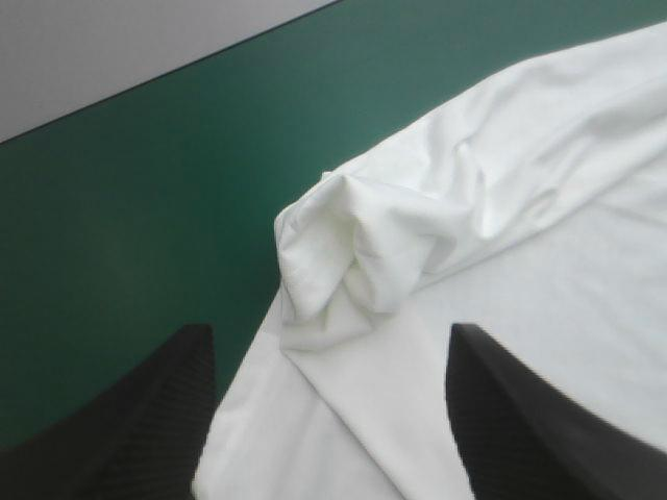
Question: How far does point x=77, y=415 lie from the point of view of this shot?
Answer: 3.1 in

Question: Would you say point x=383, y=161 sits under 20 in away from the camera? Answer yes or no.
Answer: yes

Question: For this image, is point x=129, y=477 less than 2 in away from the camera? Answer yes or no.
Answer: no

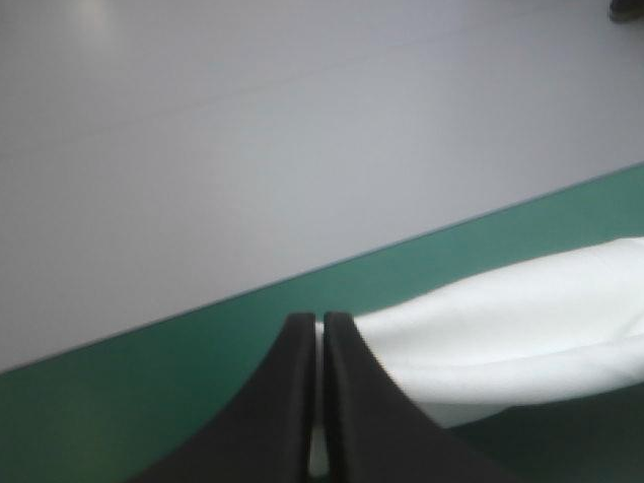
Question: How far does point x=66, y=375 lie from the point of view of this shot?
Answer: 20.7 in

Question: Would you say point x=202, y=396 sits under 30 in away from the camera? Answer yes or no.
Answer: yes

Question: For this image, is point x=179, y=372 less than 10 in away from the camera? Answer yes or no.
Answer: no

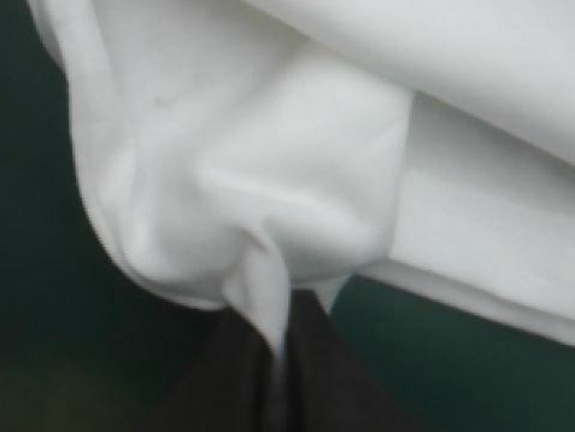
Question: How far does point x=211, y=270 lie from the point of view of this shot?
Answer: 4.4 in

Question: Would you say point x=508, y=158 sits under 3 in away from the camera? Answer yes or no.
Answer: no

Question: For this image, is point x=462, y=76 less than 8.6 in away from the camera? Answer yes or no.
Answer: yes

